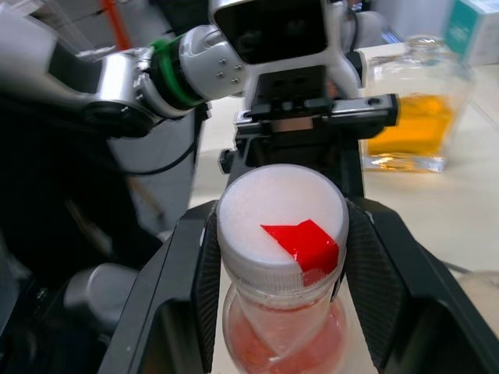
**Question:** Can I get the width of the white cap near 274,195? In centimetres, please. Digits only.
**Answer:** 3.4

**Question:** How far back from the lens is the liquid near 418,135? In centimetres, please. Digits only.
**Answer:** 31.9

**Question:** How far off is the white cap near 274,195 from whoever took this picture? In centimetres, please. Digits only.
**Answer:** 8.8

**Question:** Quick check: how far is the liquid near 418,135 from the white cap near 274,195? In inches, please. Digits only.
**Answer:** 11.5

